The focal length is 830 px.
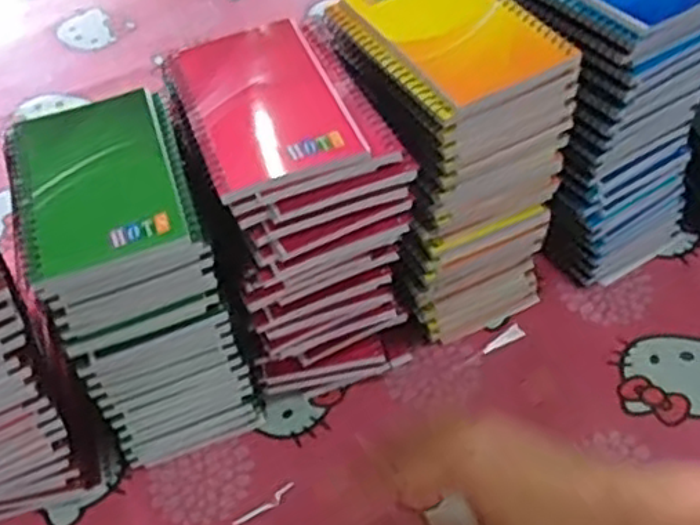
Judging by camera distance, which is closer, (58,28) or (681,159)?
(681,159)

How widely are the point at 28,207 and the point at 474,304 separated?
30.5 cm

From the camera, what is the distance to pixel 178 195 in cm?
43.1

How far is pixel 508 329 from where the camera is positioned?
0.588 metres

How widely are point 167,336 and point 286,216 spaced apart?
10.8cm

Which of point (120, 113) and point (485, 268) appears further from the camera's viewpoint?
point (485, 268)

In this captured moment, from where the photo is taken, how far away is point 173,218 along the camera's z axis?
1.373 ft

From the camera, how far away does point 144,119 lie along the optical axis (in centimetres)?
46.9

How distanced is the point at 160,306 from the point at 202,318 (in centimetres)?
3.1

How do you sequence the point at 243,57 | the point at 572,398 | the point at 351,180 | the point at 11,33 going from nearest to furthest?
the point at 351,180
the point at 243,57
the point at 572,398
the point at 11,33

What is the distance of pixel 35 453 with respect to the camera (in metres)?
0.493

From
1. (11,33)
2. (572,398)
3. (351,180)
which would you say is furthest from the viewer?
(11,33)

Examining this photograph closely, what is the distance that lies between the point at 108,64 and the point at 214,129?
454mm

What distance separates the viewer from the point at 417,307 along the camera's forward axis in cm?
56.4

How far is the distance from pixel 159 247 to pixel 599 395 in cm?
31.5

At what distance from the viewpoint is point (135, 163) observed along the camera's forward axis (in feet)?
1.464

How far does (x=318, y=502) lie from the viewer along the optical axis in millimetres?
521

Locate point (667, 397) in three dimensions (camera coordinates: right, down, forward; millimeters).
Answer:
(209, 89, 551)

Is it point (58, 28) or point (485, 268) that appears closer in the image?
point (485, 268)

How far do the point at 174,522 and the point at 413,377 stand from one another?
18.6 centimetres

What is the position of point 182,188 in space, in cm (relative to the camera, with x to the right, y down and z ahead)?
(-8.9, -3.9, 43.7)

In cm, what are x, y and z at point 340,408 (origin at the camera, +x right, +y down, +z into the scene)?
(-0.7, 9.9, 56.3)

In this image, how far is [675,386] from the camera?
0.556 meters
